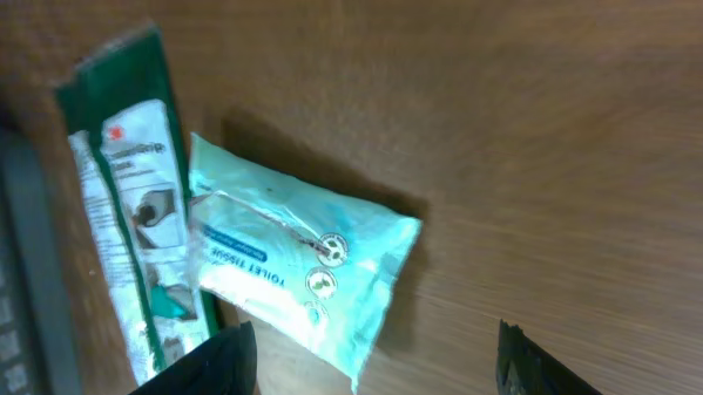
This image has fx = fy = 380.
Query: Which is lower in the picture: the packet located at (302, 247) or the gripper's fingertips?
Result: the gripper's fingertips
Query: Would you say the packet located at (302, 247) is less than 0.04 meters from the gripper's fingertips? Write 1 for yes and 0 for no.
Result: 0
